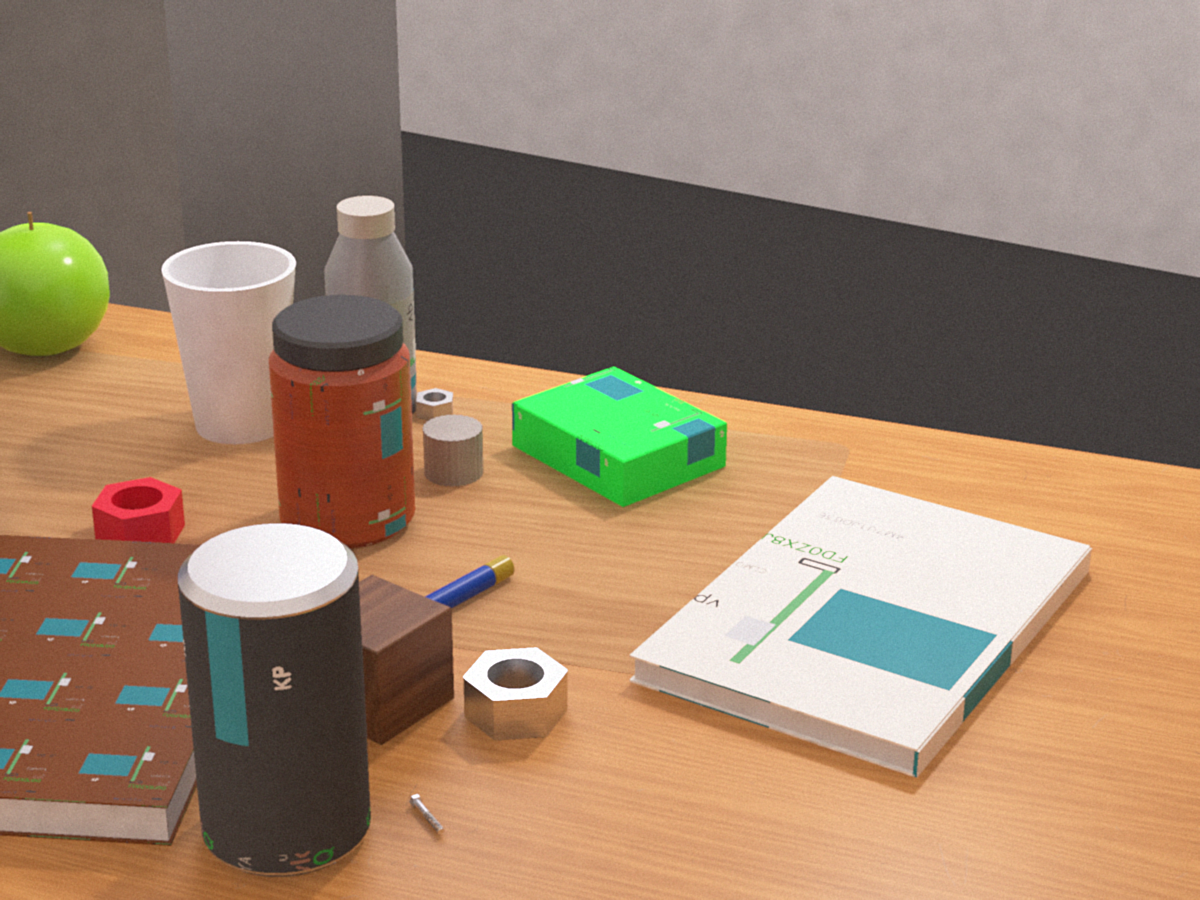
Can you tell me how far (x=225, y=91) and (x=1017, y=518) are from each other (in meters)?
1.44

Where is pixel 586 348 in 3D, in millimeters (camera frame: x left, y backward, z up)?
(21, -3406, 158)

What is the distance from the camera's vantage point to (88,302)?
48.88 inches

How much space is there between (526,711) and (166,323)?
0.49m

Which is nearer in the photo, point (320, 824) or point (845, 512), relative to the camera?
point (320, 824)

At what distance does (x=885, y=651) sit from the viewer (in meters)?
0.96

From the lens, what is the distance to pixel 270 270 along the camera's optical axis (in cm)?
117.4

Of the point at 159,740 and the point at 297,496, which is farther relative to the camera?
the point at 297,496

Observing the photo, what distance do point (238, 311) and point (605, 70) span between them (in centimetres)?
302.5

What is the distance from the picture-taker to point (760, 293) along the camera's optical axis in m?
3.61

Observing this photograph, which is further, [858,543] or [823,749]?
[858,543]

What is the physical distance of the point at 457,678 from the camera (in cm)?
96.2

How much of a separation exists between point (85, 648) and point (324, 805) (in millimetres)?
178

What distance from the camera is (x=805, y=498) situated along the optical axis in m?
1.11

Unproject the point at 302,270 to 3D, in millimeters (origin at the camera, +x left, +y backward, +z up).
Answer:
(350, -2581, 211)

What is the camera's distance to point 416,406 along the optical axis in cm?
120.5

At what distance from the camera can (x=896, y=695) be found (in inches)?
36.48
